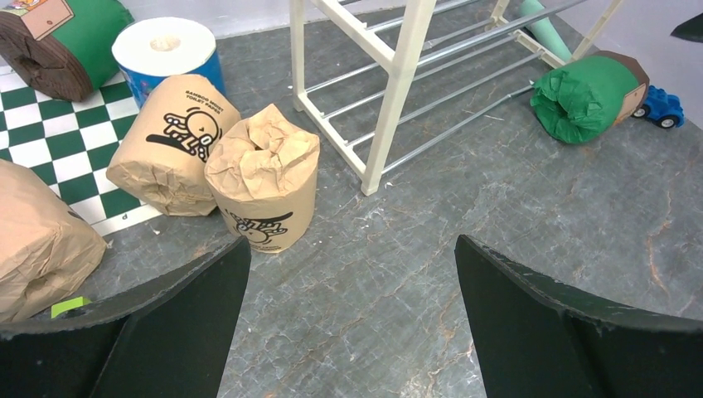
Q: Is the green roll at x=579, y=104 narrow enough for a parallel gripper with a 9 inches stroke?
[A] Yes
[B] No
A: [A] Yes
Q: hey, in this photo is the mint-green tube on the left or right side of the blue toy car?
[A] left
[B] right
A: [A] left
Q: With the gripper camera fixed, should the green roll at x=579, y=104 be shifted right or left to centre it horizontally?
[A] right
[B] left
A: [B] left
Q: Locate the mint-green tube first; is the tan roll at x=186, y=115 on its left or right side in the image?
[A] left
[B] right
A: [A] left
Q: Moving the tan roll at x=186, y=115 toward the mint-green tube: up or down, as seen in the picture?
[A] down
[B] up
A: [B] up
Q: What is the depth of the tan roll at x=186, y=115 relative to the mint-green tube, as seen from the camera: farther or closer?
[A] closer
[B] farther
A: [A] closer
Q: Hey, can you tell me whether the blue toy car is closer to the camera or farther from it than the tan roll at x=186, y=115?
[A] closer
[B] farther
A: [B] farther
